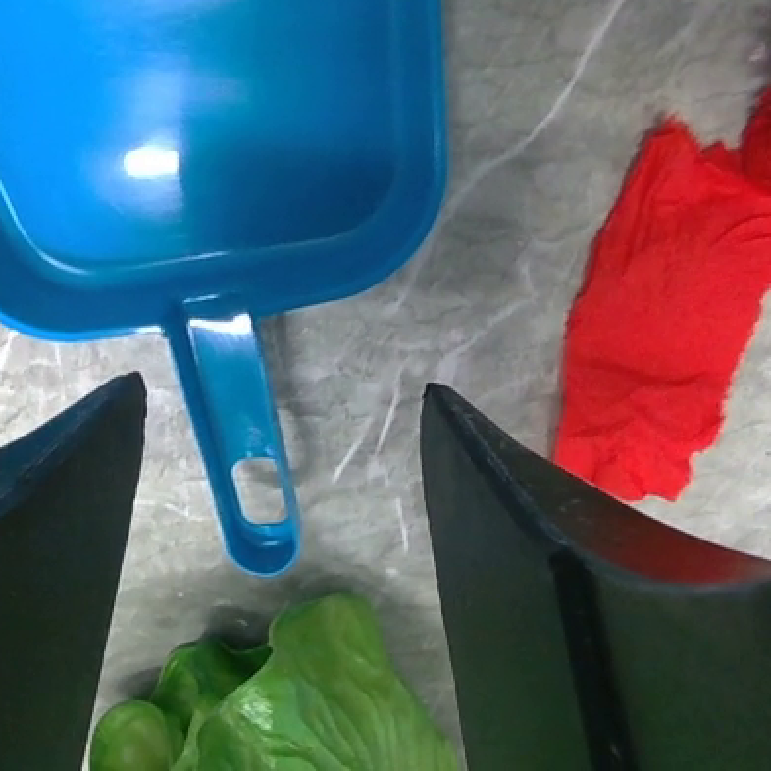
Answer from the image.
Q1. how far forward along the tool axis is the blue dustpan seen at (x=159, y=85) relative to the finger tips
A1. about 71 millimetres

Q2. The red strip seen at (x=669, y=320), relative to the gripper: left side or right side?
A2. right

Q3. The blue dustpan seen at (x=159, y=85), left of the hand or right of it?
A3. left

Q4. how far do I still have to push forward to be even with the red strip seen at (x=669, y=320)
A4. about 43 millimetres

